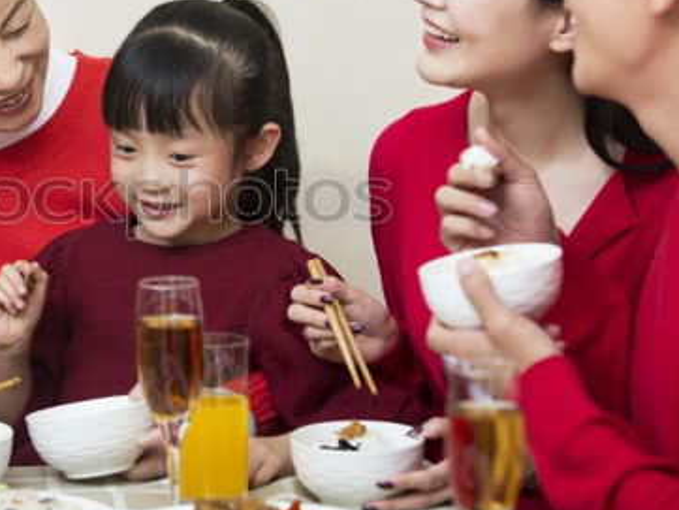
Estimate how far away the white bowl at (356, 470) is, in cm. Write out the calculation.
Opposite edges: (291, 457), (423, 457)
Physical size ~ 14.1 cm
Apparent size = 423 - 291 = 132 px
Focal length ~ 1650 px
Distance = focal length * physical size / apparent size = 1650 * 14.1 / 132 = 176.2 cm
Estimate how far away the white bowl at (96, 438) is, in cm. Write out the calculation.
Opposite edges: (32, 446), (151, 423)
Physical size ~ 13.7 cm
Apparent size = sqrt((151 - 32)**2 + (446 - 423)**2) = 121 px
Distance = focal length * physical size / apparent size = 1650 * 13.7 / 121 = 186.8 cm
